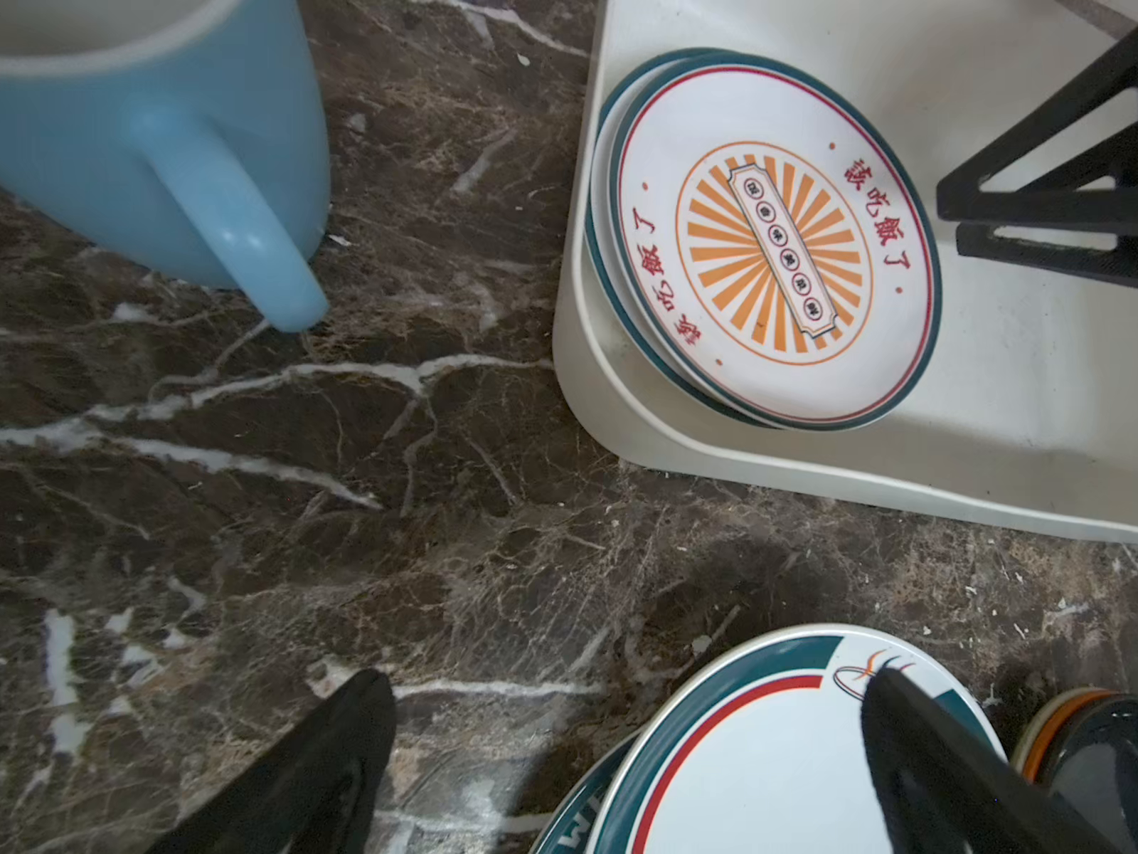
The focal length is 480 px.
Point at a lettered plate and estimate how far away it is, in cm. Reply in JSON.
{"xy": [781, 268], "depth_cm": 22.5}
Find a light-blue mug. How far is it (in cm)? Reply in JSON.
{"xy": [141, 114], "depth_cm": 8.9}
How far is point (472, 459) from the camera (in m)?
0.190
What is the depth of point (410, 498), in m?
0.180
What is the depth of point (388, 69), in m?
0.206
